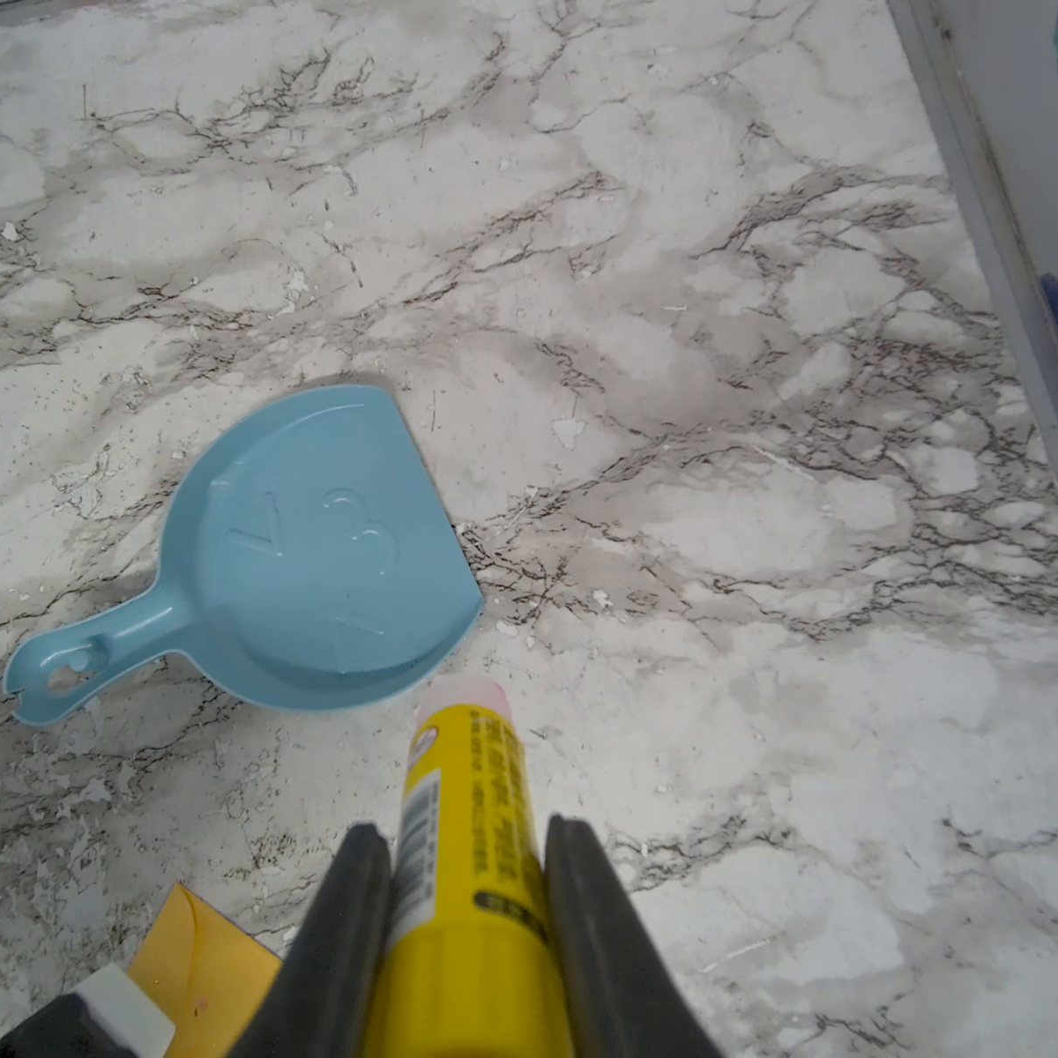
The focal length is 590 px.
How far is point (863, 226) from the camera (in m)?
0.304
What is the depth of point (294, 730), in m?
0.279
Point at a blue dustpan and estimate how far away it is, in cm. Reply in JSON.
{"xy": [316, 597], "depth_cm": 28.9}
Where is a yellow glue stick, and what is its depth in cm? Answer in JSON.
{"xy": [469, 997], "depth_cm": 5.9}
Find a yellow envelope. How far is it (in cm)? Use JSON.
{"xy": [204, 967], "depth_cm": 25.9}
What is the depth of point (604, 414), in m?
0.296
